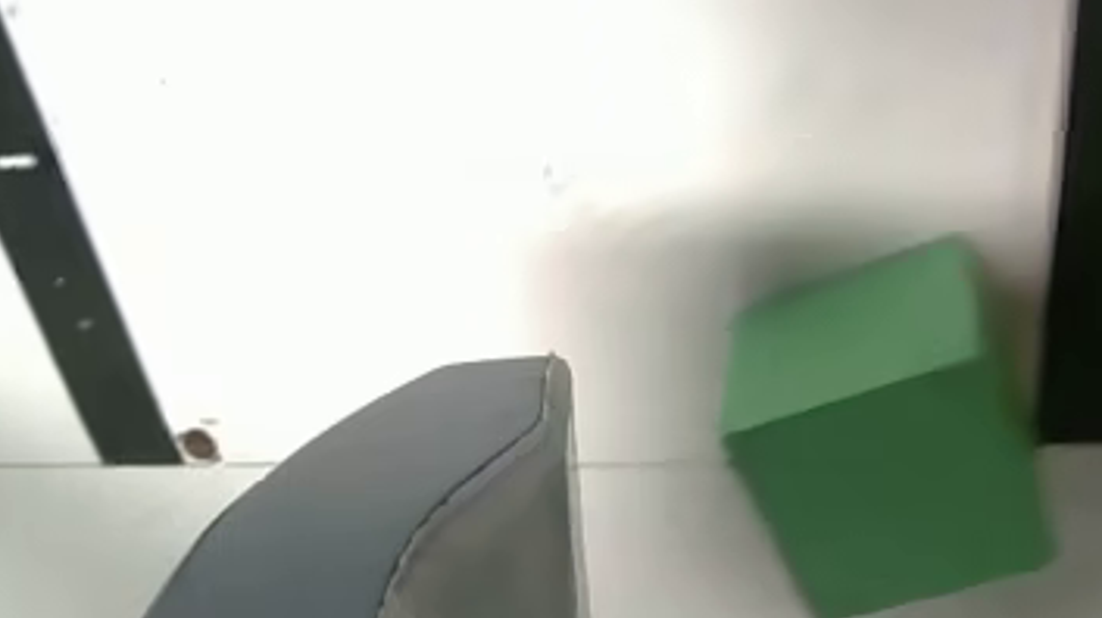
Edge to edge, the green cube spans 4.0 cm.
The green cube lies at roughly 17.4 cm from the camera.
